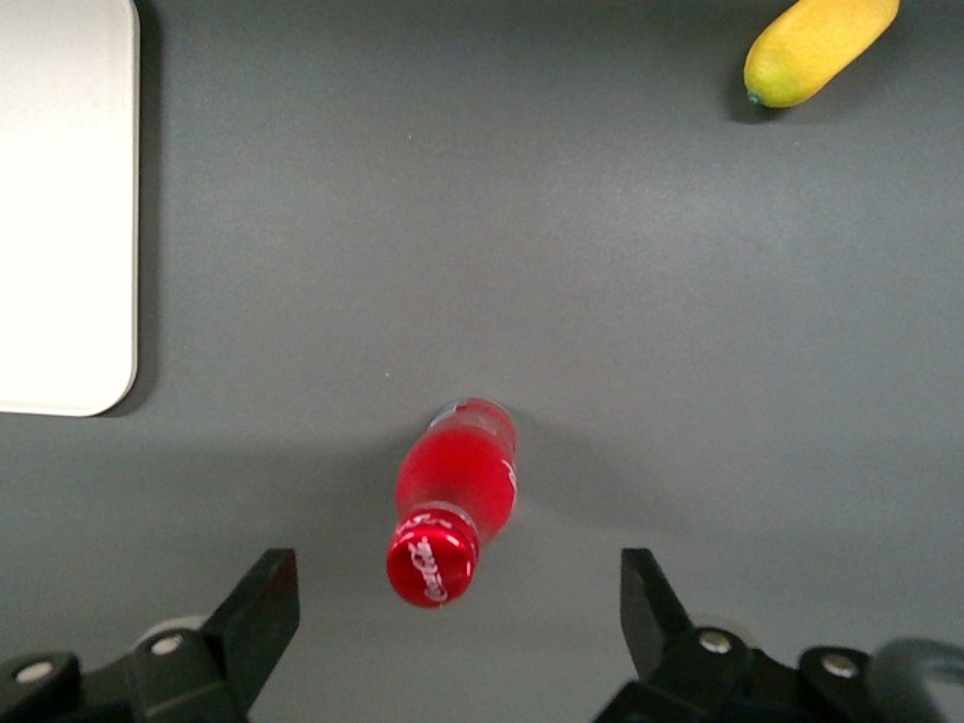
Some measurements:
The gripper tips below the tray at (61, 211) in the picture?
yes
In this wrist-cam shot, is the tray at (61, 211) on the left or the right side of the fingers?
left
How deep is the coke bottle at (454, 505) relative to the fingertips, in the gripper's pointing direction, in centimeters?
3.4 centimeters
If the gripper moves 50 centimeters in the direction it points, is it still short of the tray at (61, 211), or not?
no
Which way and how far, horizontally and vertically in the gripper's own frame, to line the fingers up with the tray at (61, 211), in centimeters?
left 25.3 centimeters / up 11.9 centimeters
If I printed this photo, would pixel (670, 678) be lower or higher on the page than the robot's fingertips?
lower
